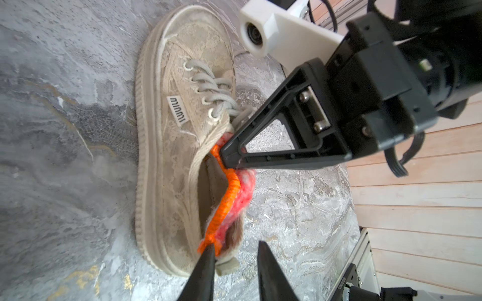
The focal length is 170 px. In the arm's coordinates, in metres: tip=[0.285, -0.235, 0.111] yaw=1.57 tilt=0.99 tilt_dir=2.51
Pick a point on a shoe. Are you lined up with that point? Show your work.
Shoe: pixel (188, 110)
Where the gripper would land if lowered vertically: (222, 245)
Offset right in the image: about -0.018 m
Offset up in the image: about 0.091 m
Image right, in the arm's axes = (cos(yaw), sin(yaw)) = (cos(1.57), sin(1.57)) = (0.001, 1.000)
Image up, in the arm's axes = (-sin(yaw), cos(yaw)) = (-1.000, 0.001)
Move = offset right * image right + offset up * image up = -0.018 * (0.001, 1.000) + 0.091 * (-1.000, 0.001) = (-0.091, -0.018) m
New position = tip + move = (0.285, -0.235) + (-0.091, -0.018) = (0.194, -0.253) m
Distance to move = sqrt((-0.091)^2 + (-0.018)^2) = 0.093 m
Lined up (within 0.02 m)? 0.093 >= 0.02, so no
